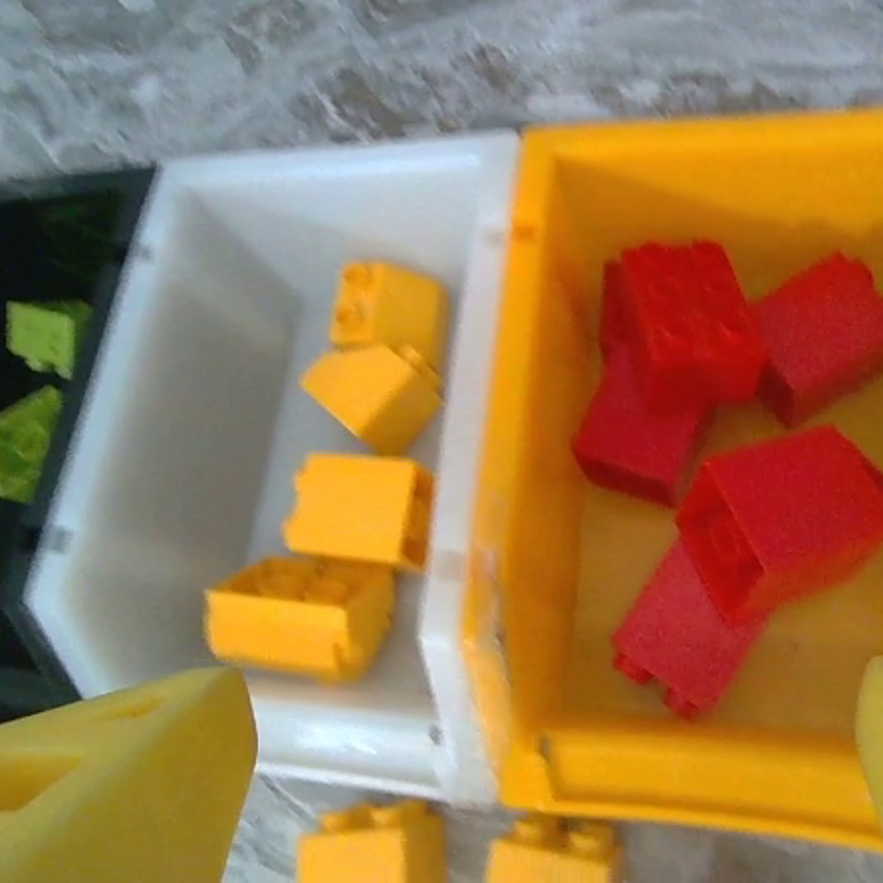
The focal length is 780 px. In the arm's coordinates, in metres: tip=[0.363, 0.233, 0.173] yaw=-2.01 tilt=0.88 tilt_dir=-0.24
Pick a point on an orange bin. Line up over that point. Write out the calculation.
Orange bin: pixel (762, 169)
Where the gripper would land: (664, 723)
Offset right in the image ≈ 0.042 m
Offset up in the image ≈ 0.137 m
Image right, in the arm's axes = (cos(yaw), sin(yaw)) = (cos(-2.01), sin(-2.01)) = (-0.425, -0.905)
Image up, in the arm's axes = (-sin(yaw), cos(yaw)) = (0.905, -0.425)
Move = offset right × image right + offset up × image up = 0.042 × (-0.425, -0.905) + 0.137 × (0.905, -0.425) = (0.106, -0.096) m
New position = tip + move = (0.363, 0.233) + (0.106, -0.096) = (0.469, 0.137) m
Length of the move = √(0.106² + (-0.096)²) = 0.143 m
Lined up already (within 0.02 m)? 0.143 ≥ 0.02, so no
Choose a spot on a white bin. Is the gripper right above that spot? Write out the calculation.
White bin: pixel (209, 310)
Where the gripper would land: (664, 723)
Offset right in the image ≈ -0.137 m
Offset up in the image ≈ 0.129 m
Image right, in the arm's axes = (cos(yaw), sin(yaw)) = (cos(-2.01), sin(-2.01)) = (-0.425, -0.905)
Image up, in the arm's axes = (-sin(yaw), cos(yaw)) = (0.905, -0.425)
Move = offset right × image right + offset up × image up = -0.137 × (-0.425, -0.905) + 0.129 × (0.905, -0.425) = (0.175, 0.069) m
New position = tip + move = (0.363, 0.233) + (0.175, 0.069) = (0.538, 0.302) m
Length of the move = √(0.175² + 0.069²) = 0.188 m
Lined up (within 0.02 m)? 0.188 ≥ 0.02, so no
